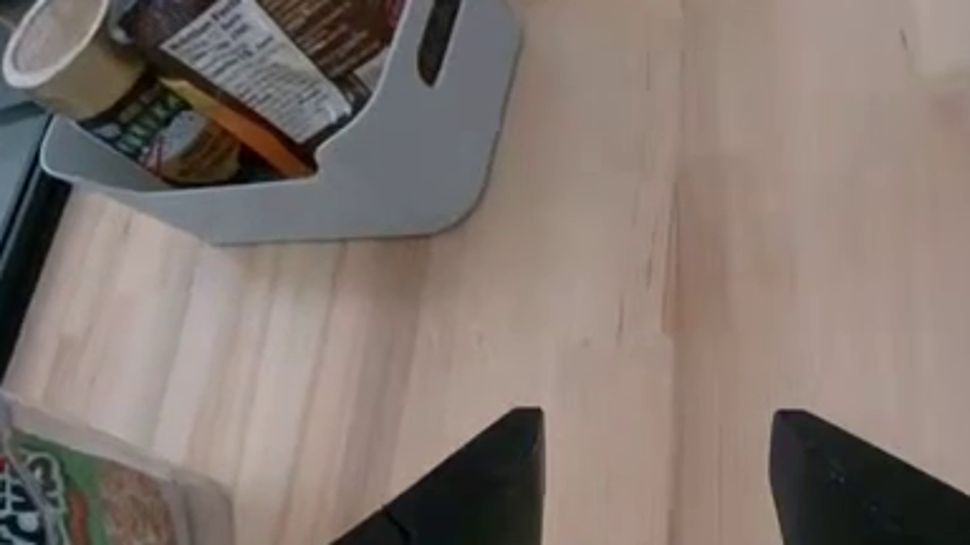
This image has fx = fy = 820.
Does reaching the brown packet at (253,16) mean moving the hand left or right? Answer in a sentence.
The brown packet at (253,16) is positioned to the gripper's left.
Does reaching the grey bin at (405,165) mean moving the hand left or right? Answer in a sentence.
The grey bin at (405,165) is positioned to the gripper's left.
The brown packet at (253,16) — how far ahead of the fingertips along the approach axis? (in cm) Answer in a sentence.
To be level with the brown packet at (253,16), the gripper must still advance 22.7 cm.
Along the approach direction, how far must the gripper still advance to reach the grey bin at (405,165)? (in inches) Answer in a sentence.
Looking down the gripper's axis, the fingertips are behind the grey bin at (405,165) by 8.5 in.
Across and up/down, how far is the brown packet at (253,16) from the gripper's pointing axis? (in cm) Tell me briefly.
You'd move 13.6 cm to the left and 5.5 cm up.
